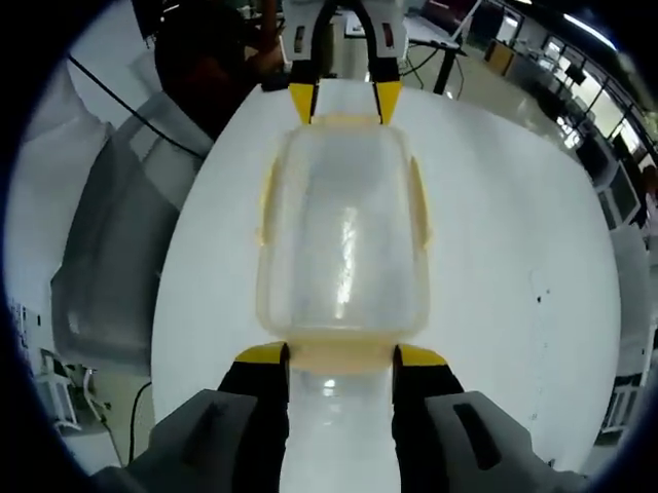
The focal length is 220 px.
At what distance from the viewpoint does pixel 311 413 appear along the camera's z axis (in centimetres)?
19.2

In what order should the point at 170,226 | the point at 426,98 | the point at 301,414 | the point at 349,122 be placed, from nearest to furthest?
the point at 349,122 → the point at 301,414 → the point at 426,98 → the point at 170,226

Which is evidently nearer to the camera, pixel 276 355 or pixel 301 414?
pixel 276 355

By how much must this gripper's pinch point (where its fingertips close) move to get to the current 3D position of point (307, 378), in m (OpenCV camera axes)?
(-0.044, 0.086, 0.080)

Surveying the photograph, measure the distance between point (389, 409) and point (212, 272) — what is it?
10.75 inches

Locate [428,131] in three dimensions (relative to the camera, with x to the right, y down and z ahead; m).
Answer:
(0.169, -0.221, 0.341)

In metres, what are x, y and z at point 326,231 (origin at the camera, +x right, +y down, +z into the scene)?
(-0.010, -0.017, 0.199)

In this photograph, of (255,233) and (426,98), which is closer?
(255,233)

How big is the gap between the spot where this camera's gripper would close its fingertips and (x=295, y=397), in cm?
14.3

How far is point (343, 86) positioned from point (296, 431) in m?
0.63

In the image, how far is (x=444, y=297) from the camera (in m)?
0.24

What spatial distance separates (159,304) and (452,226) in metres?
0.43

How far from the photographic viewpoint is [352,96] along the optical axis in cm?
38.2

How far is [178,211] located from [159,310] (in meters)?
0.33

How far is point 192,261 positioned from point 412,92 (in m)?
0.56

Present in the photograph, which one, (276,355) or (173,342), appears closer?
(276,355)

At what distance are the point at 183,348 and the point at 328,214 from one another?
255 mm

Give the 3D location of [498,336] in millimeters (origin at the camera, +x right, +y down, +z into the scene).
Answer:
(213, 115, 215)

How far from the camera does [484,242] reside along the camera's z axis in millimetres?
261

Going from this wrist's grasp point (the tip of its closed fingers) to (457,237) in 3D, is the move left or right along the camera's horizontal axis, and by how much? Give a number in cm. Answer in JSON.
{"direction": "right", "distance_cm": 15.0}

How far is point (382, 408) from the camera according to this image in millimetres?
194

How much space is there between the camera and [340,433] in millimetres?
182

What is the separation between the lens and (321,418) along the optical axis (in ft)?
0.62

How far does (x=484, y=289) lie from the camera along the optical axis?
0.783ft

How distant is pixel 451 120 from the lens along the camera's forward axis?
36.2 cm

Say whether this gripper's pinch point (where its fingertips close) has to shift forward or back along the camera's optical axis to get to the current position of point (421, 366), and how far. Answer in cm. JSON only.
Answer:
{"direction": "back", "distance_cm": 4.6}

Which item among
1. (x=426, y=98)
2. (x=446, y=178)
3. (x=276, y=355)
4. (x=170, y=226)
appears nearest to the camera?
(x=276, y=355)
